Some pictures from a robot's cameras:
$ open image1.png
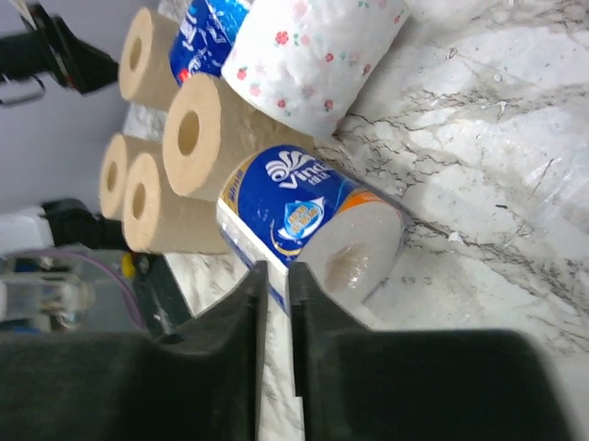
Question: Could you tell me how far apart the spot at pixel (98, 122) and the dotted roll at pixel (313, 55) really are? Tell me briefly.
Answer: Looks like 0.707 m.

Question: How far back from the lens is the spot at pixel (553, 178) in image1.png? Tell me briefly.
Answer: 0.209 m from the camera.

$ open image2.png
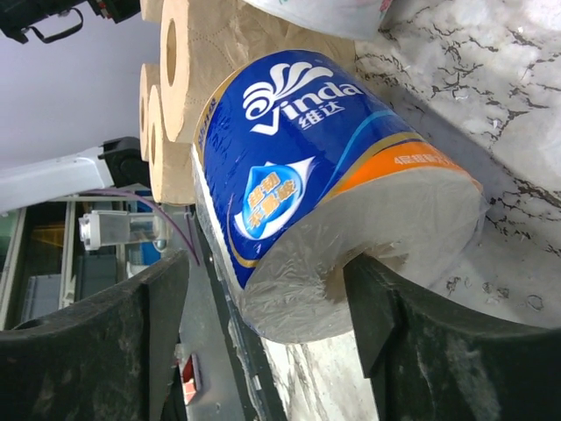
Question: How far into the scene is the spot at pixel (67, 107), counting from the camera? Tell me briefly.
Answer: 0.741 m or so.

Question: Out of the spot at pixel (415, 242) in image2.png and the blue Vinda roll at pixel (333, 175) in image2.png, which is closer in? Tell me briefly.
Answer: The blue Vinda roll at pixel (333, 175) in image2.png, I think.

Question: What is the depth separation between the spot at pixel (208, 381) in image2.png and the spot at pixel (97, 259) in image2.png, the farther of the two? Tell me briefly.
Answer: Looks like 1.642 m.

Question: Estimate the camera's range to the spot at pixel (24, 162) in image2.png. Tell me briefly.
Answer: The spot at pixel (24, 162) in image2.png sits about 0.789 m away.

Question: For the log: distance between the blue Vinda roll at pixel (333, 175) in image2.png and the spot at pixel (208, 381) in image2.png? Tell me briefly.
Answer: It's about 0.617 m.

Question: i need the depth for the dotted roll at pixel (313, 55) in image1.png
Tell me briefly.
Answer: The depth is 0.252 m.

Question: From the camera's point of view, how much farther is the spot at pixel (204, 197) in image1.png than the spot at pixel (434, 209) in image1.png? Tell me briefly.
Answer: 0.058 m, approximately.

